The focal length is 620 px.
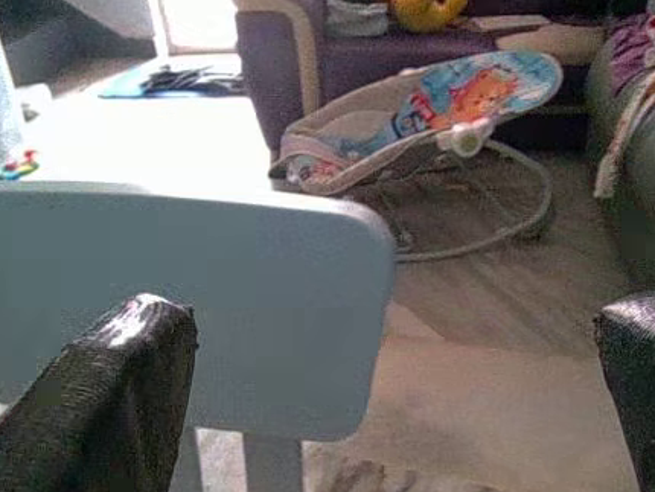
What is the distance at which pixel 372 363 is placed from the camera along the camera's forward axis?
1.315 ft

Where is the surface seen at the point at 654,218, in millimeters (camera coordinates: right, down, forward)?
(550, -46, 1018)

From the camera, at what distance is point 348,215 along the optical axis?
37.7cm

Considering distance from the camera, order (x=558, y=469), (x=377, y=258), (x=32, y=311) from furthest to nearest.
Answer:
(x=558, y=469) → (x=32, y=311) → (x=377, y=258)

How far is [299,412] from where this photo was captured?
0.432 meters

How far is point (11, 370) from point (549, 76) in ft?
4.078

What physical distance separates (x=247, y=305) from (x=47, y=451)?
352 millimetres

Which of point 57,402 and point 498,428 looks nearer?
point 57,402

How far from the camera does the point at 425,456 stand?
38.44 inches

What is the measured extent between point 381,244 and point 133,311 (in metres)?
0.293

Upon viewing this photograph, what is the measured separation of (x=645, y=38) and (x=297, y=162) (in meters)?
0.766

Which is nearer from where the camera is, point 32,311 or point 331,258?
point 331,258

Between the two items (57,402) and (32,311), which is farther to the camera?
(32,311)

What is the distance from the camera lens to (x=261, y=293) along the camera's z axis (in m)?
0.405

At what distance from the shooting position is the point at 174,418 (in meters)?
0.094

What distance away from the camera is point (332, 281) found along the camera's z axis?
1.276ft

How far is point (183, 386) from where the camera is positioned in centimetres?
9.9

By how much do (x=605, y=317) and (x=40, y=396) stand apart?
8.2 centimetres

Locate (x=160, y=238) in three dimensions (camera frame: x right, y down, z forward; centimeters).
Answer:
(-10.9, -0.5, 41.3)

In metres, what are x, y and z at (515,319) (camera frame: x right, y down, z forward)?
(0.378, 0.147, 1.221)

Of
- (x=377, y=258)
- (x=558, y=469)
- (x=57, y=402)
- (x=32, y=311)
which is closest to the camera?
(x=57, y=402)

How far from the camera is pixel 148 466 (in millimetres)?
80

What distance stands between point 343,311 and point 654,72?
3.359 feet
